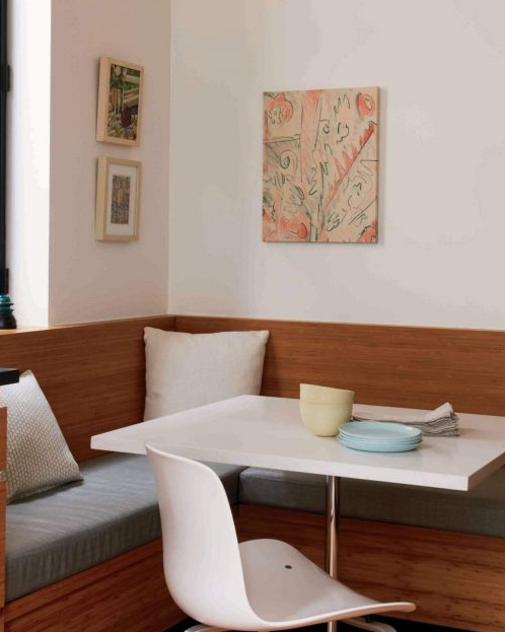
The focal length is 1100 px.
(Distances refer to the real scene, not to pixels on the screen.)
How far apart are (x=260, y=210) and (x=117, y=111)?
651mm

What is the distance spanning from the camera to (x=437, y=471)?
2.20m

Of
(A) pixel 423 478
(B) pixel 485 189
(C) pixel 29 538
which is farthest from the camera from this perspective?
(B) pixel 485 189

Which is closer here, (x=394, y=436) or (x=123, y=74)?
(x=394, y=436)

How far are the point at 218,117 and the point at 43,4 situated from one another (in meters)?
0.86

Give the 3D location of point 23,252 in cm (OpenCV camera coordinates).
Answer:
(-77, -22, 369)

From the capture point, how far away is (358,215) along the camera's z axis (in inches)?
155

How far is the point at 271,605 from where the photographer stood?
82.5 inches

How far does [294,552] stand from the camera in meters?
2.43

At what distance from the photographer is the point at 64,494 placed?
298 cm

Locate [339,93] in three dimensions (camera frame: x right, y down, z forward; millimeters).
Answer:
(312, -798, 3946)

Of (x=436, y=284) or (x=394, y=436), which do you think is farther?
(x=436, y=284)

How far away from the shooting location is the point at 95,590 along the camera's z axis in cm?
277

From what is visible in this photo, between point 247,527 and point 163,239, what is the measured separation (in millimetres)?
1266

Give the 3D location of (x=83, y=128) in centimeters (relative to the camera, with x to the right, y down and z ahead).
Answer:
(-59, -65, 378)

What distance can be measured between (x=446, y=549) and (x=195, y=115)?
194 centimetres

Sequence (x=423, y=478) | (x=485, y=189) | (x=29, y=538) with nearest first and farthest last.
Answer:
(x=423, y=478)
(x=29, y=538)
(x=485, y=189)

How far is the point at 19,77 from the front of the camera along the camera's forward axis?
12.0 ft

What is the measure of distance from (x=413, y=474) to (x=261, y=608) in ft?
1.31

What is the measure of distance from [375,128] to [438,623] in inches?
66.2

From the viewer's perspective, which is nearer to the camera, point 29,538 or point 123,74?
point 29,538

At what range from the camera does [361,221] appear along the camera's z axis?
12.9 ft

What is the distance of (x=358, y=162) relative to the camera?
3.91 meters
